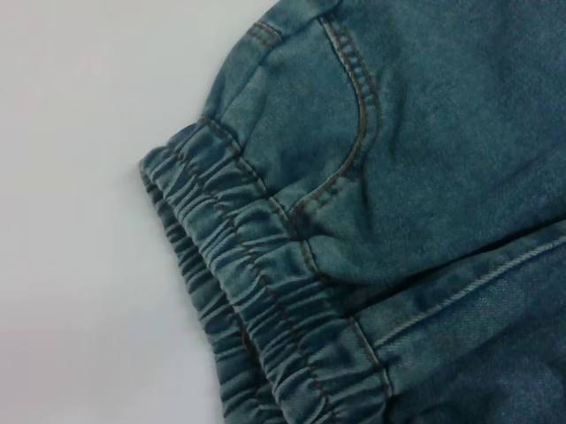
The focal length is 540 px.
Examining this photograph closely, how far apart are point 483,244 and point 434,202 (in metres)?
0.028

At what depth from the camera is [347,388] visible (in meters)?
0.214

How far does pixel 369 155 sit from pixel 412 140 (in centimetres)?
2.2

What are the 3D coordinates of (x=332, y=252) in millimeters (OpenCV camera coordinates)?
(25, 17, 239)

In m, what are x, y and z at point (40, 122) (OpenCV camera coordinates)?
(-0.126, -0.050, 0.290)

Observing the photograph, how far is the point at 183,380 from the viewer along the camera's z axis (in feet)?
0.801

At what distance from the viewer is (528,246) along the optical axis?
0.731ft

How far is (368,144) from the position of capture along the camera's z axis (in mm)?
264

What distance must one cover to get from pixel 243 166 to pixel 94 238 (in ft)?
0.272

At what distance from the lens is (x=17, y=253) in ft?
0.885

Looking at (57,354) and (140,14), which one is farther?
(140,14)

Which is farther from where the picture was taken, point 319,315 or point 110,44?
point 110,44

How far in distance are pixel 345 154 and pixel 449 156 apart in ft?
0.162

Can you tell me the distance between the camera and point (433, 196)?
0.821 feet

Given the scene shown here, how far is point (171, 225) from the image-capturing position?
26.1cm

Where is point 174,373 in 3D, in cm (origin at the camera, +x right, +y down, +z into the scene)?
(-4.6, 7.2, 24.5)

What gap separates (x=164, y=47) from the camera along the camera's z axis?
29.6cm

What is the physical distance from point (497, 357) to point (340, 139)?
0.122 m

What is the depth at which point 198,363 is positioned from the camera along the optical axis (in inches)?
9.67

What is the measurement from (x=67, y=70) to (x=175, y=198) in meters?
0.107

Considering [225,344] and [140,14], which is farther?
[140,14]
